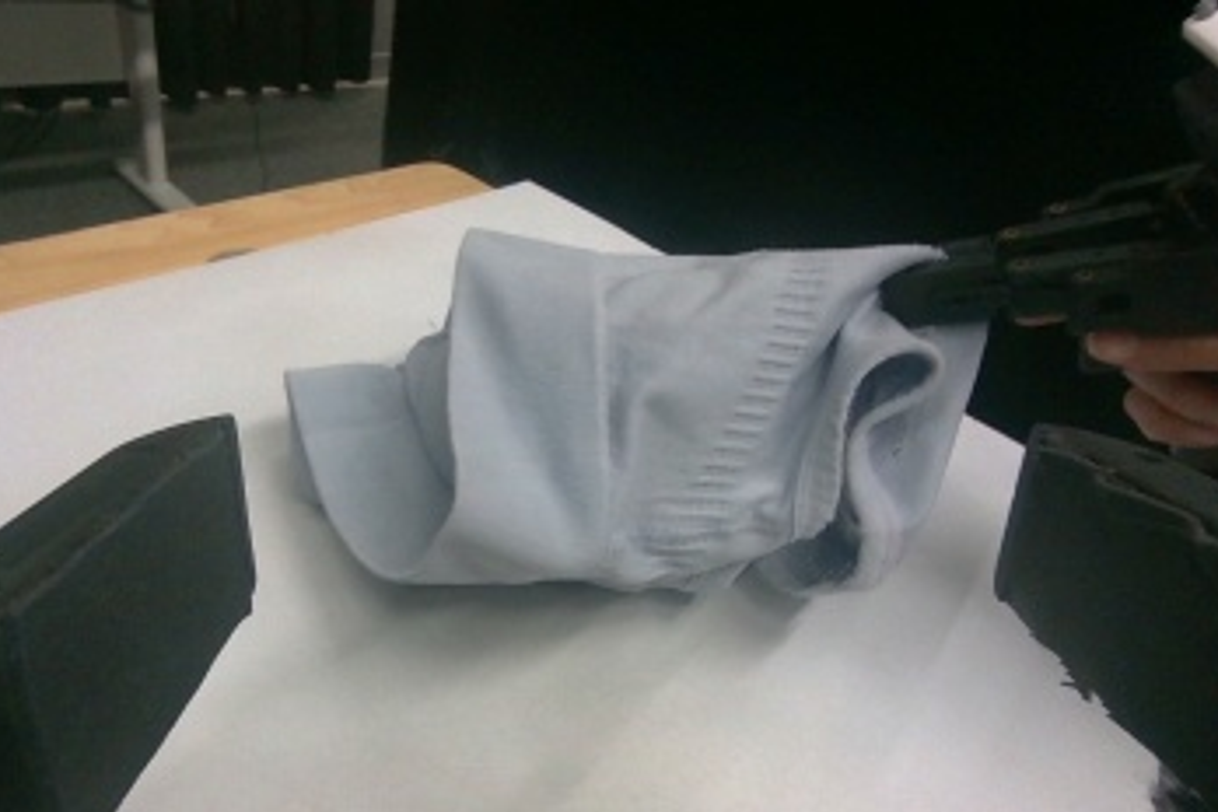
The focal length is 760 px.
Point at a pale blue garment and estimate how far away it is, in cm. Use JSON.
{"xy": [670, 421], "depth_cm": 25.1}
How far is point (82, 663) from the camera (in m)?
0.064
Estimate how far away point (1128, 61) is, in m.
0.639
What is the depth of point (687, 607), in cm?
31.1
